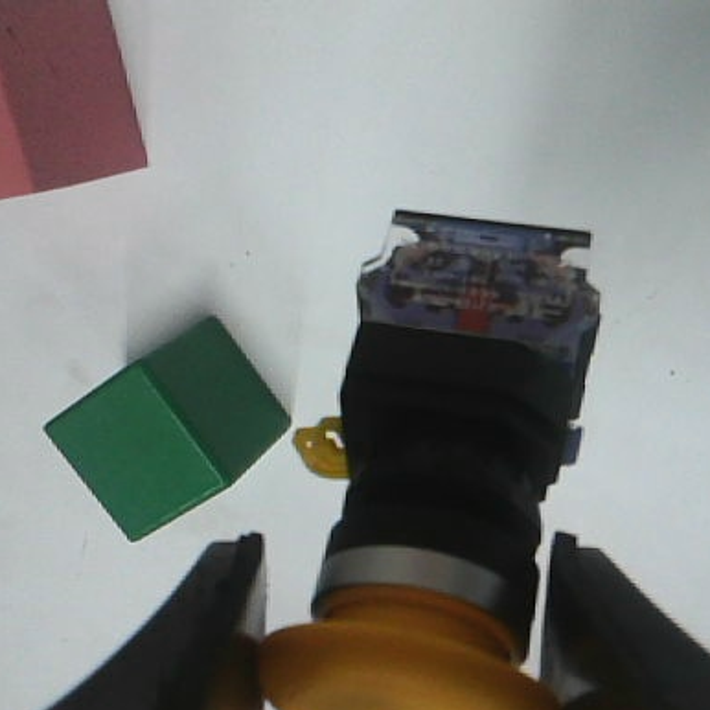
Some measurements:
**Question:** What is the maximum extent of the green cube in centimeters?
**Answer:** 6.3

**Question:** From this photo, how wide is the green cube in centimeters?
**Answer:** 4.5

